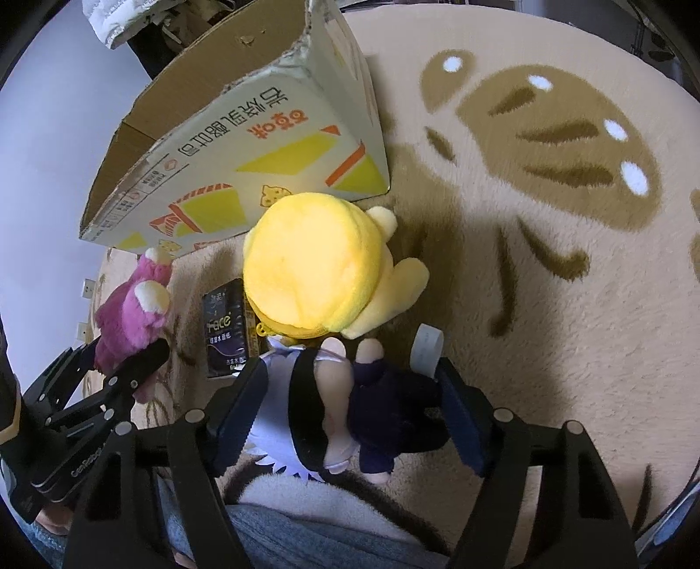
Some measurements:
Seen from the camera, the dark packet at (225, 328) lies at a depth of 6.5 inches.
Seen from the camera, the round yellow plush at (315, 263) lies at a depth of 4.7 inches.
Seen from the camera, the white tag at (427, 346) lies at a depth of 4.1 inches.
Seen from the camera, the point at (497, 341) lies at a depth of 4.7 inches.
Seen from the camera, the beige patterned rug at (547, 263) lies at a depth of 4.5 inches.
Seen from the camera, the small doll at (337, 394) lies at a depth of 4.3 inches.
